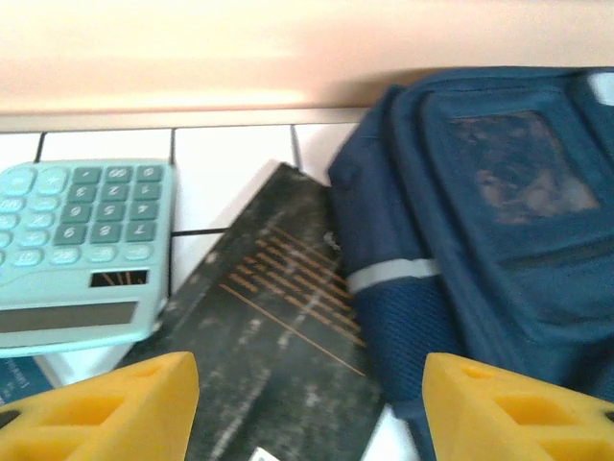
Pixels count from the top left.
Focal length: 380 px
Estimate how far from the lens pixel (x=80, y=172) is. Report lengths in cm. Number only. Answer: 27
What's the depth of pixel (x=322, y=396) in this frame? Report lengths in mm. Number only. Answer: 219
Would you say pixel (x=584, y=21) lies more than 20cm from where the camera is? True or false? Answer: true
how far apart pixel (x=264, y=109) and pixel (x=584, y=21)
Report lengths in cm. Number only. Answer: 28
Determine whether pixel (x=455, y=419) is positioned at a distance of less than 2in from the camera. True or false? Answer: false
